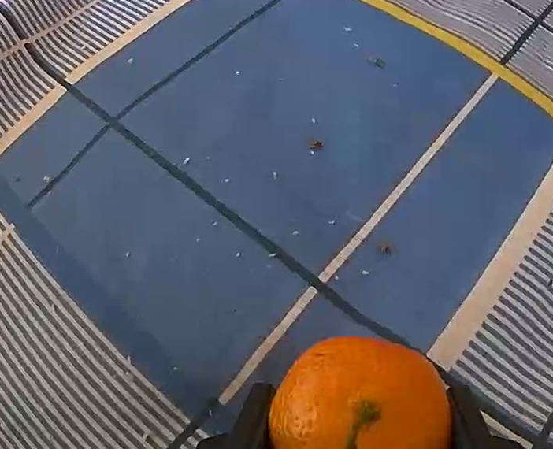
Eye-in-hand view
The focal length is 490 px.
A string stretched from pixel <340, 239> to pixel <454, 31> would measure 105 millimetres.
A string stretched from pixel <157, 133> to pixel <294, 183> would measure 53 millimetres.
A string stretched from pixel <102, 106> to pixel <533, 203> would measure 157 millimetres.
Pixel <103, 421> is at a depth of 121 millimetres.
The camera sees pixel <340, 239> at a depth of 140 millimetres.
